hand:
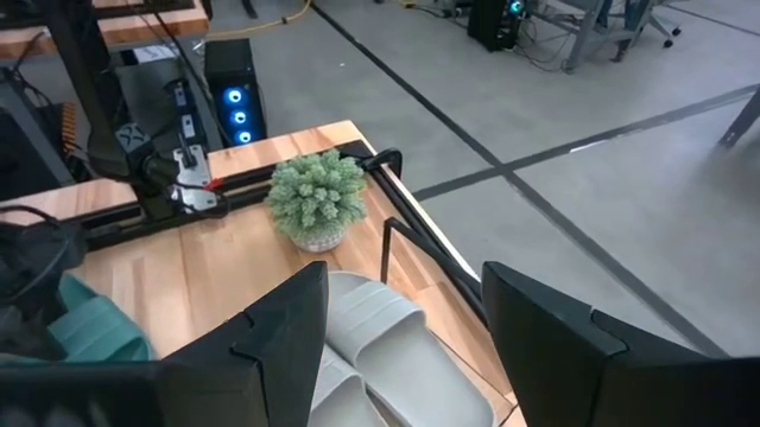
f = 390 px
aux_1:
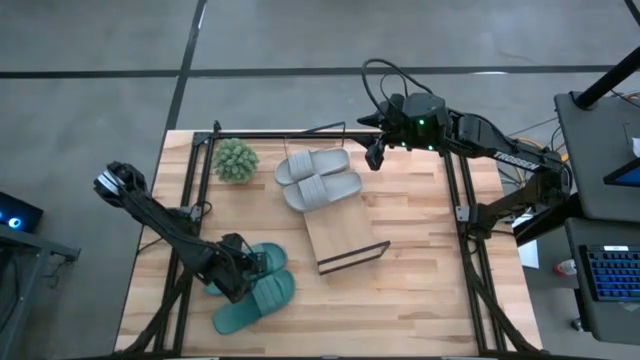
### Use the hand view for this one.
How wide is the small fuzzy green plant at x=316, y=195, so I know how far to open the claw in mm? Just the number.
138

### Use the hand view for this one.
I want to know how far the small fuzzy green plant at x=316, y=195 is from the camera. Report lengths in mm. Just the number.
523

